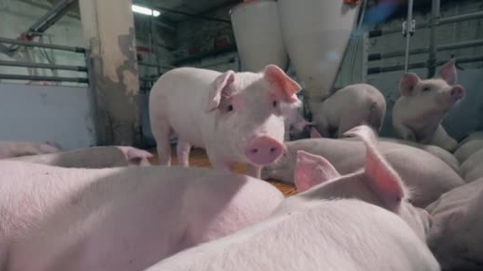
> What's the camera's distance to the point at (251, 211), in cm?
109.7
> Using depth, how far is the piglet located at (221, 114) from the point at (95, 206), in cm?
66.2
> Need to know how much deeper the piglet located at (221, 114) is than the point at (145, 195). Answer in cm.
43.2
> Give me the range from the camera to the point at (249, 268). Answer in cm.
65.0
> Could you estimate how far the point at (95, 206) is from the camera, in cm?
107.1
